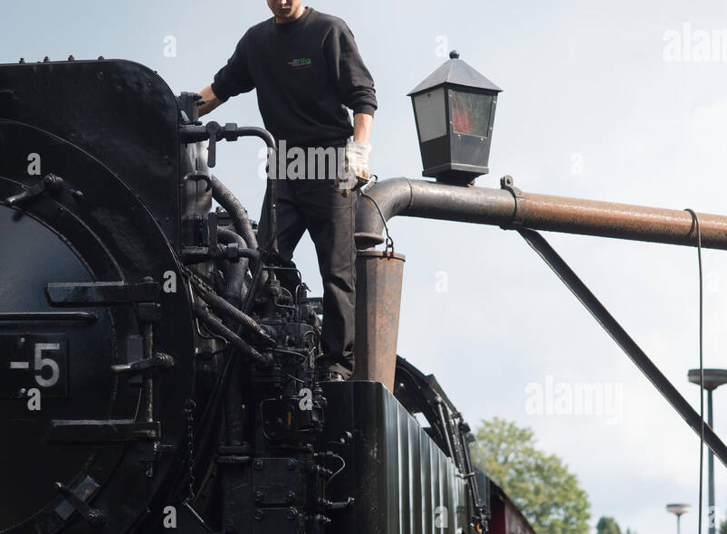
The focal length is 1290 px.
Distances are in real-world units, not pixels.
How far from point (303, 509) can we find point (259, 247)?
134 centimetres

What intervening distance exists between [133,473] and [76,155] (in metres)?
1.07

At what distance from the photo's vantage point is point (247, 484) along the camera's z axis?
4.29 m

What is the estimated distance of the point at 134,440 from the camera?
162 inches

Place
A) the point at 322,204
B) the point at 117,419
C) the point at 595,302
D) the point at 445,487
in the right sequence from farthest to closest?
the point at 595,302 → the point at 445,487 → the point at 322,204 → the point at 117,419

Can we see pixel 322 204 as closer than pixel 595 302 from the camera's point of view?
Yes

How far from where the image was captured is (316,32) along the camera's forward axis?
526 cm

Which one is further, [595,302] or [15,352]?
[595,302]

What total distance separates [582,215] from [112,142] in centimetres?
600

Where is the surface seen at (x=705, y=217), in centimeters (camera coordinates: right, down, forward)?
(274, -40, 1047)

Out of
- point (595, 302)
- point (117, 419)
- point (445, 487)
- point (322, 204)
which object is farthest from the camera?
point (595, 302)

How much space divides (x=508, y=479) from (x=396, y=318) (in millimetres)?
55880

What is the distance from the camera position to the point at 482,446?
61.0m

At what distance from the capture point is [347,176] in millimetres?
5163

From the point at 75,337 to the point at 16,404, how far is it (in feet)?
0.94

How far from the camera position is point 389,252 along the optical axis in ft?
23.8

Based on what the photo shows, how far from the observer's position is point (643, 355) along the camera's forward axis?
32.9ft

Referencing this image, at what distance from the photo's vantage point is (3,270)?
13.8 feet

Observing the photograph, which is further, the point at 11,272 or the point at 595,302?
the point at 595,302

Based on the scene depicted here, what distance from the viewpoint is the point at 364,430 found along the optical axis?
4504mm

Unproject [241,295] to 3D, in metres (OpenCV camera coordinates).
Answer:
(-0.45, 0.10, 4.72)

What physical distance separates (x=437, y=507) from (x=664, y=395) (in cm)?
405

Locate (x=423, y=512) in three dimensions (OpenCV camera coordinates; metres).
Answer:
(0.26, 1.07, 5.70)
